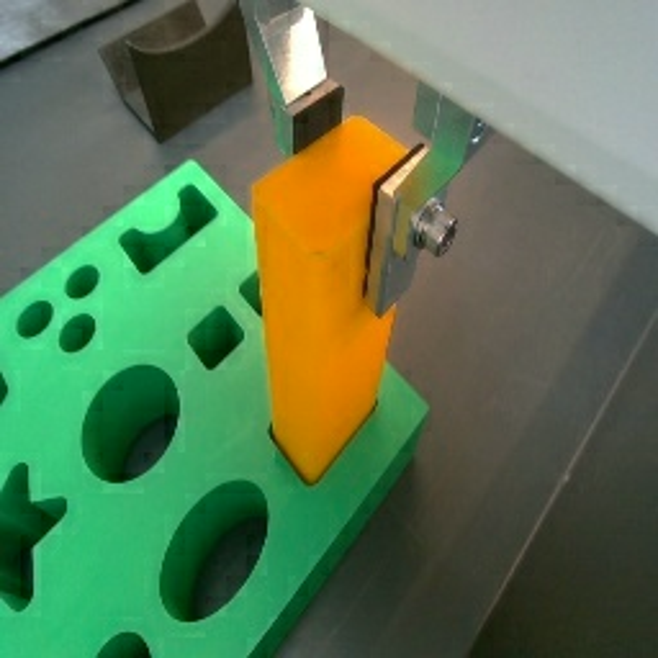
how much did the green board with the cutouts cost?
I can't tell its price from a photo.

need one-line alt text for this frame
A robot gripper holds an orange block at a slot in a green shape-sorting board on a dark tabletop.

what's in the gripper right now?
An orange rectangular block

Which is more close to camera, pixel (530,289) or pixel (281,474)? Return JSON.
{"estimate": "pixel (281,474)"}

